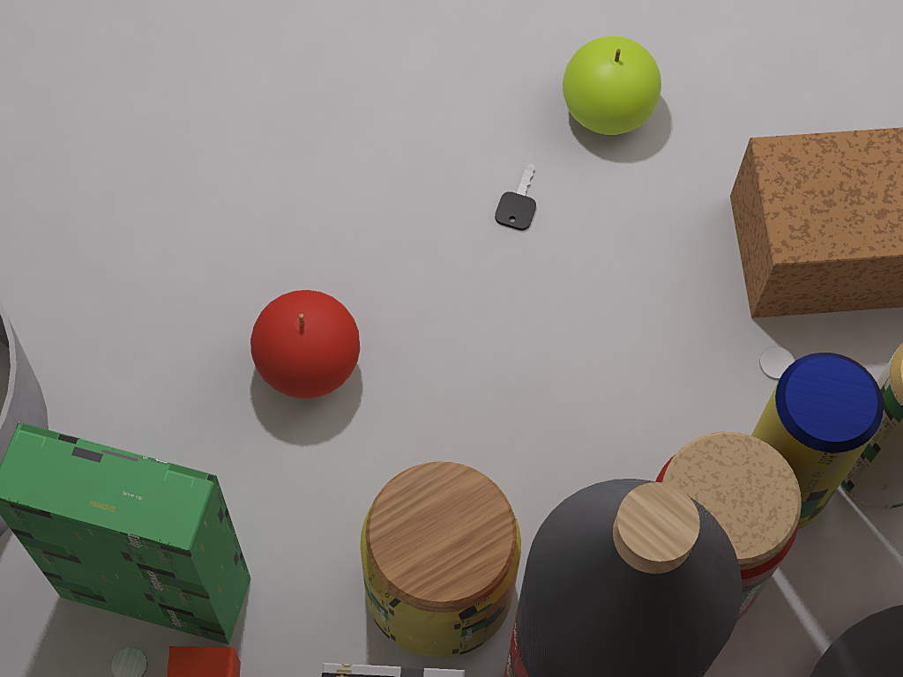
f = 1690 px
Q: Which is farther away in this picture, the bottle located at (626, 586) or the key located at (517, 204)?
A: the key
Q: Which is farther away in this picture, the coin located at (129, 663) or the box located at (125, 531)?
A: the coin
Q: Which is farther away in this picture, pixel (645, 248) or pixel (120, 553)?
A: pixel (645, 248)
